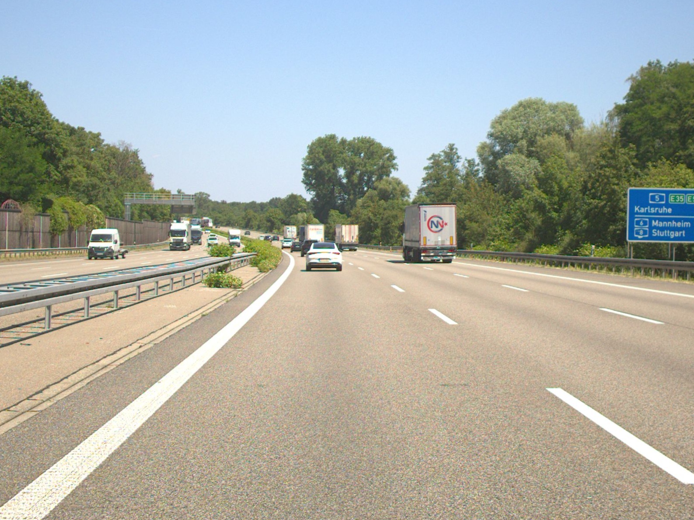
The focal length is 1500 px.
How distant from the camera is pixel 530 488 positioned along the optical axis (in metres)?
9.22

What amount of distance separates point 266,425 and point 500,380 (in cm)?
445

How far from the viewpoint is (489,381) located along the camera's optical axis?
16.1m

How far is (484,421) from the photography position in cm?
1259

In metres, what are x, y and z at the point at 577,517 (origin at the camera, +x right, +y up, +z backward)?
(1.28, -1.42, -8.31)

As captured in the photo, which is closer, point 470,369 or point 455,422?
point 455,422

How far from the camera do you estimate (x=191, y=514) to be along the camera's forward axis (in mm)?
8268

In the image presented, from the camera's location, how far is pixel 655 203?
70.2 metres

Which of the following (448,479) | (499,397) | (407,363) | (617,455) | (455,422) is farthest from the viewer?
(407,363)

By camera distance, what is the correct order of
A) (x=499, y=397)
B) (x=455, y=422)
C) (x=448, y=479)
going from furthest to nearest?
(x=499, y=397), (x=455, y=422), (x=448, y=479)

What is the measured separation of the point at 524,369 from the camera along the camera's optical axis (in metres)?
17.5

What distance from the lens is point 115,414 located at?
13.0 m

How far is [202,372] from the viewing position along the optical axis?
17.1 m

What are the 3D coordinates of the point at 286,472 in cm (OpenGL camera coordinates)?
(-40, -139, -985)

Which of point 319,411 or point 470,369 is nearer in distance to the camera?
point 319,411

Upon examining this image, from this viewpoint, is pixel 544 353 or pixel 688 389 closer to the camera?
pixel 688 389

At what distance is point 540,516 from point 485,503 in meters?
0.42

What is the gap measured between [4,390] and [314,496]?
6.85 meters

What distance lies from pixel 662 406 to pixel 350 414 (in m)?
2.89

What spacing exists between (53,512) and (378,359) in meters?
10.7

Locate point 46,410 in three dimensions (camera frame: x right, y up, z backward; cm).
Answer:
(-270, -135, -1350)

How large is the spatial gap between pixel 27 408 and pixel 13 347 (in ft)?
22.4

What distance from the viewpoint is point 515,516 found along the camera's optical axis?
8.26 meters
